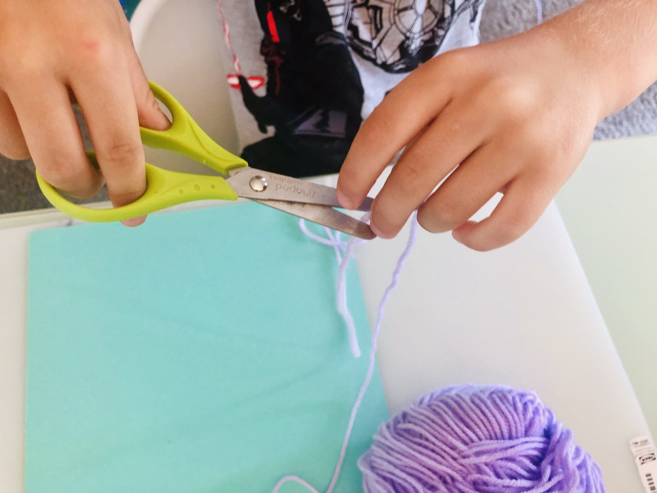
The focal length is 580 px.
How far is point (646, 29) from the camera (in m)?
0.278
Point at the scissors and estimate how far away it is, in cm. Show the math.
Pixel: (213, 185)
Edges: (37, 174), (370, 203)
Size in pixels = sqrt((370 - 37)^2 + (203 - 174)^2) = 334 px
Actual size: about 15.6 cm
Depth = focal length * actual size / size in pixels = 580 * 15.6 / 334 = 27.1 cm
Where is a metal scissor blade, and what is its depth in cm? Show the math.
Pixel: (284, 189)
Edges: (229, 178), (370, 204)
Size in pixels = sqrt((370 - 229)^2 + (204 - 178)^2) = 143 px
Actual size: about 7.0 cm
Depth = focal length * actual size / size in pixels = 580 * 7.0 / 143 = 28.4 cm
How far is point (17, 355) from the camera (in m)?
0.337
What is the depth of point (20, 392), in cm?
33.2
